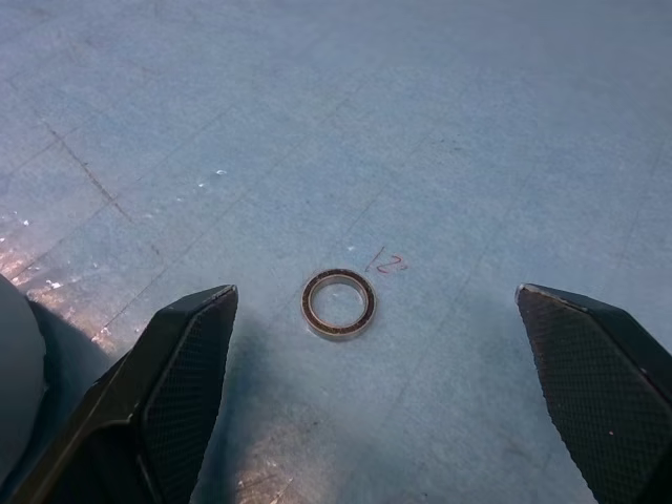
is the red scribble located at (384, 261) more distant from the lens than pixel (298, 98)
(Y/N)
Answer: N
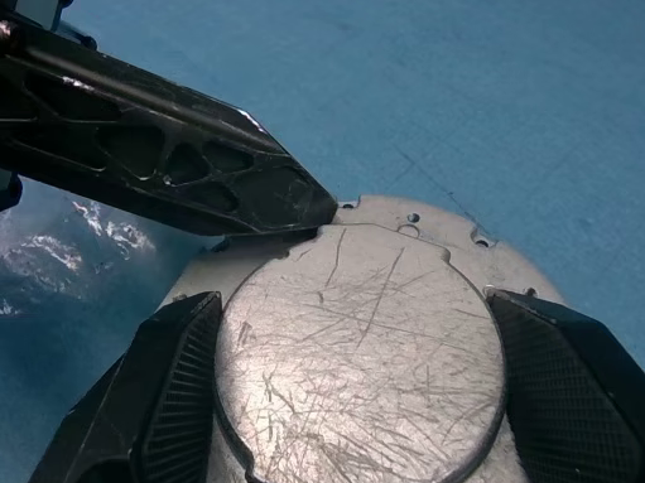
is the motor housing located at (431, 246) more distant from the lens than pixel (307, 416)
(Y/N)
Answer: Y
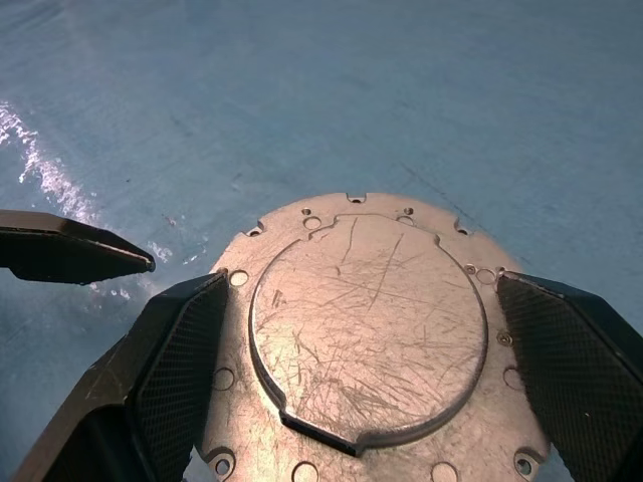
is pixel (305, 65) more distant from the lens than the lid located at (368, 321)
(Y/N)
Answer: Y
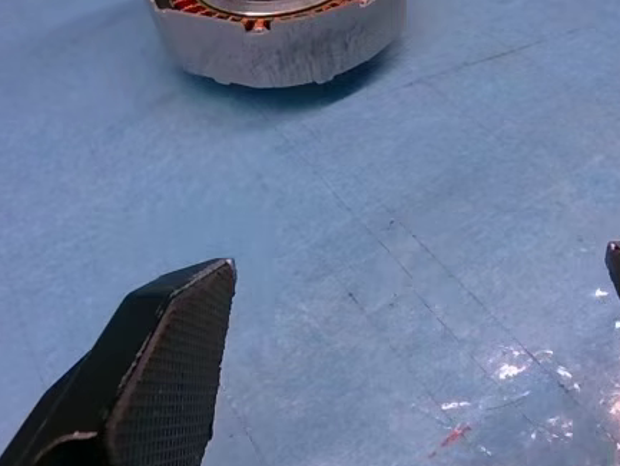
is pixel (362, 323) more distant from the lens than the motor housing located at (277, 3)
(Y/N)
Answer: N
